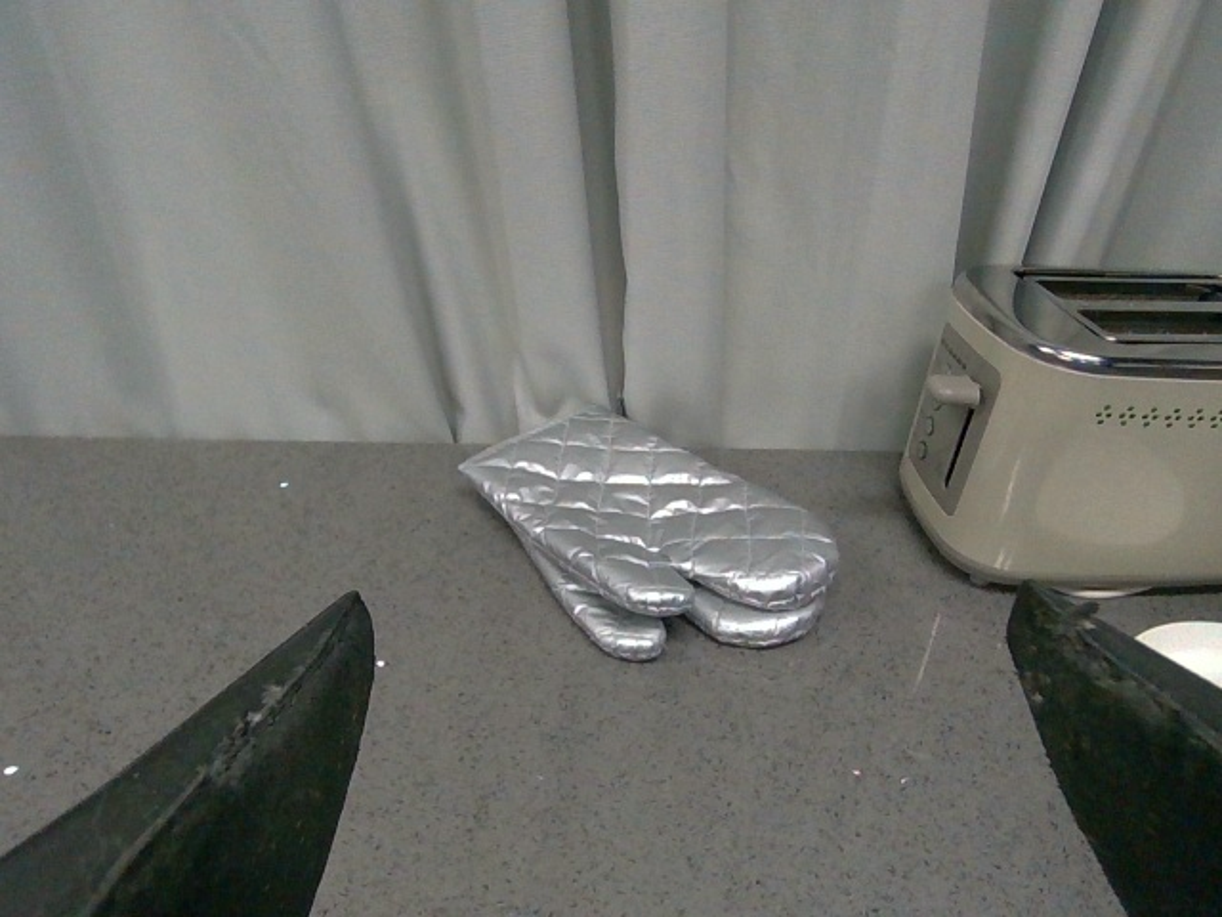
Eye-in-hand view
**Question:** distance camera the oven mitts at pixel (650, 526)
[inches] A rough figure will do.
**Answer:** 21in

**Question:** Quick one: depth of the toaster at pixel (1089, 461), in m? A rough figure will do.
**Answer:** 0.46m

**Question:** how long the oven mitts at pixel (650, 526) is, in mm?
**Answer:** 282mm

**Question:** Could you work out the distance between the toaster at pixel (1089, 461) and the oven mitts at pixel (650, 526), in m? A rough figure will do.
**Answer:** 0.28m

